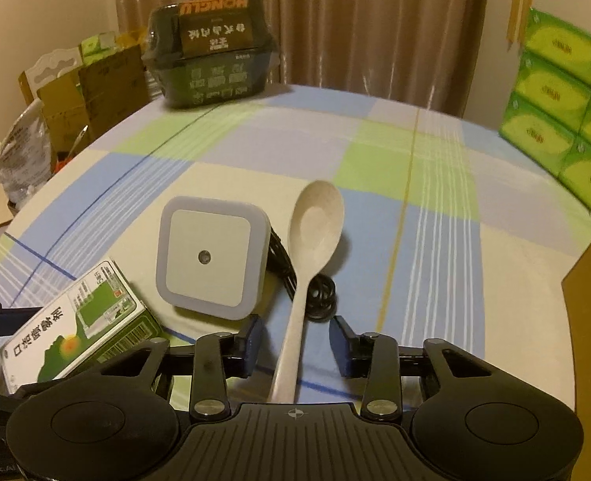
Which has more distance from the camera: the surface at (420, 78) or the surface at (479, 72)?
the surface at (420, 78)
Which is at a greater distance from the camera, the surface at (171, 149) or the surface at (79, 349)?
the surface at (171, 149)
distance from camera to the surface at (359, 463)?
40 mm
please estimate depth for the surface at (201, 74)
350 mm
